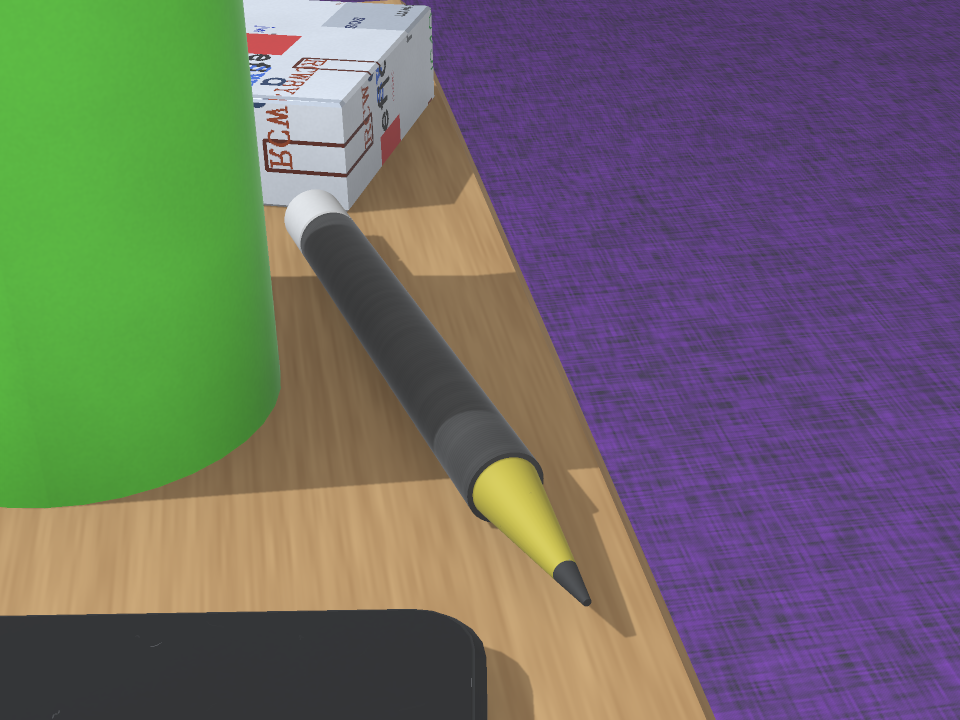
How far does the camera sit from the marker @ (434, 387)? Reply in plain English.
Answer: 0.247 metres from the camera.
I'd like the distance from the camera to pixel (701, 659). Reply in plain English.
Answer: That's 1.337 metres.
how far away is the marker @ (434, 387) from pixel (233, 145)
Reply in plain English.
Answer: Estimated: 0.052 metres.
